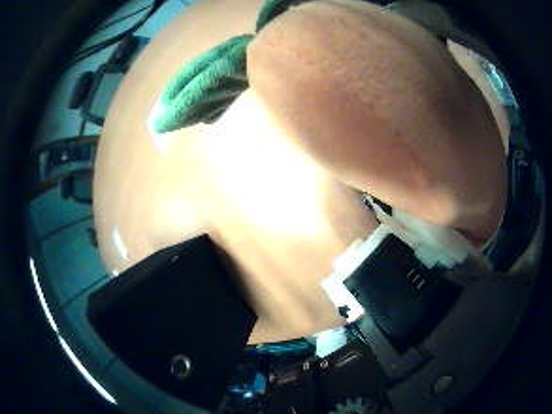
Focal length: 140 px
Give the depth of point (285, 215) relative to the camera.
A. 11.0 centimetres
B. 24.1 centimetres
B
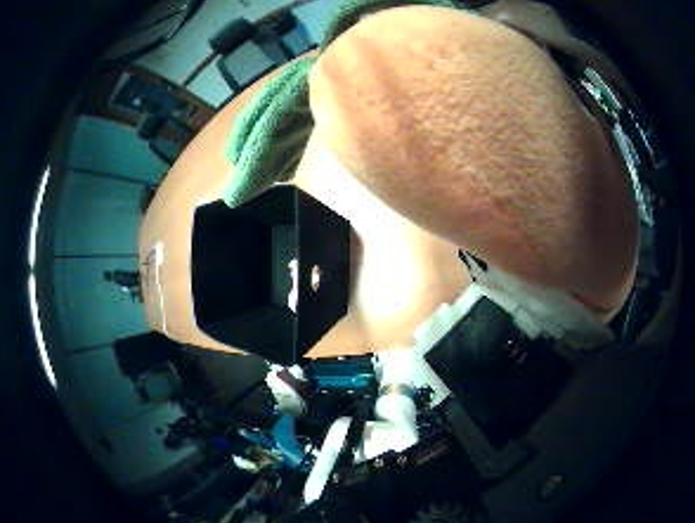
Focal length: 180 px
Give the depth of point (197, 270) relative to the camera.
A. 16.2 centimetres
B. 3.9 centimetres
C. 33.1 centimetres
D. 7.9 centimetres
C
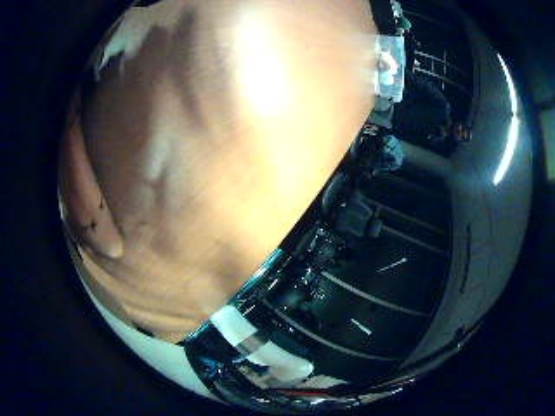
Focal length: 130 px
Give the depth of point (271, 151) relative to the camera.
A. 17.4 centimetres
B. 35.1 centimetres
A
